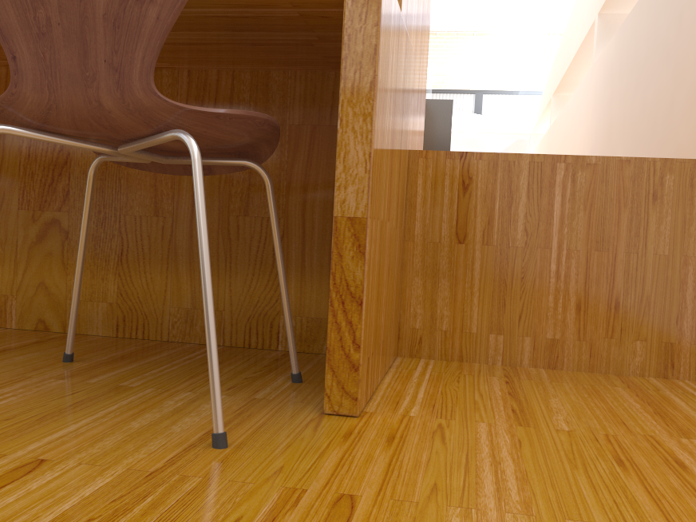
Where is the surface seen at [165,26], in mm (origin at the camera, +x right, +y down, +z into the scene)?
(-209, -268, 816)

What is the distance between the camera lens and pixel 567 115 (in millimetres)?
4808

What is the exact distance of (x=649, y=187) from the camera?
1.33 meters

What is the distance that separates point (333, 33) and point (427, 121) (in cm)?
283

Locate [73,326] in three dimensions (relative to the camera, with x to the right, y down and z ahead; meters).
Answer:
(-0.47, 0.11, 1.20)

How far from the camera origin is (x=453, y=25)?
8496 mm

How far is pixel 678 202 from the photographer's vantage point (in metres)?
1.32

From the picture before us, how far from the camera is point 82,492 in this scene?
25.2 inches

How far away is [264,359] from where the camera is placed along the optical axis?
1.33m

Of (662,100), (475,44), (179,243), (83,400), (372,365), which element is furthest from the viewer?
(475,44)

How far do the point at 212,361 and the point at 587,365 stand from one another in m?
0.84

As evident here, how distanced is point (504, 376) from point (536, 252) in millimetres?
256

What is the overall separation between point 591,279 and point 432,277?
0.30 m

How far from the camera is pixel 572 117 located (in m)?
4.55

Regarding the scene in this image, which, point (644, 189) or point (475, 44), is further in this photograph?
point (475, 44)

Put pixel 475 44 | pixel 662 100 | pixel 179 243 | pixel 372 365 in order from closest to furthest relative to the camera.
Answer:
1. pixel 372 365
2. pixel 179 243
3. pixel 662 100
4. pixel 475 44

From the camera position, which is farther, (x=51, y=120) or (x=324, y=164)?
(x=324, y=164)

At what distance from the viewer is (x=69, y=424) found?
33.5 inches

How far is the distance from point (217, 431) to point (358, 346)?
0.23 metres

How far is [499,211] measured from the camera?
1383 mm

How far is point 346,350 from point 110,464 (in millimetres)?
340

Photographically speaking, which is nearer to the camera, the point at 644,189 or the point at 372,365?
the point at 372,365

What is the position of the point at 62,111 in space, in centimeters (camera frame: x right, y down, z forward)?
(-35, -18, 86)
